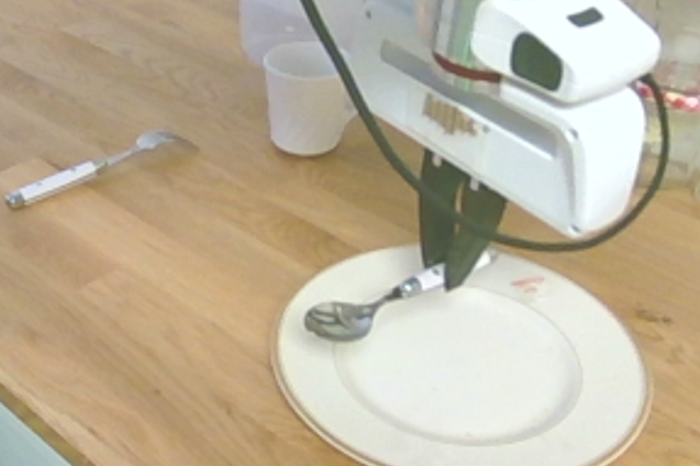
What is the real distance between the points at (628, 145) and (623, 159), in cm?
0.7
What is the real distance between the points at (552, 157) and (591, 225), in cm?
4.1
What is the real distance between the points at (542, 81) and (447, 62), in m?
0.07
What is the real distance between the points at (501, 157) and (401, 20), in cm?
10.0
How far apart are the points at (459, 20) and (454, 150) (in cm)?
9.2
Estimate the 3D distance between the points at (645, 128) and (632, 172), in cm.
2.3
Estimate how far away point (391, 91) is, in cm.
58.4
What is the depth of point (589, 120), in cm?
46.3
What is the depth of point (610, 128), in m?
0.47
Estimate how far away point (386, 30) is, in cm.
56.8
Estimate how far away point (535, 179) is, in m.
0.51
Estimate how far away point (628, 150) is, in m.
0.48
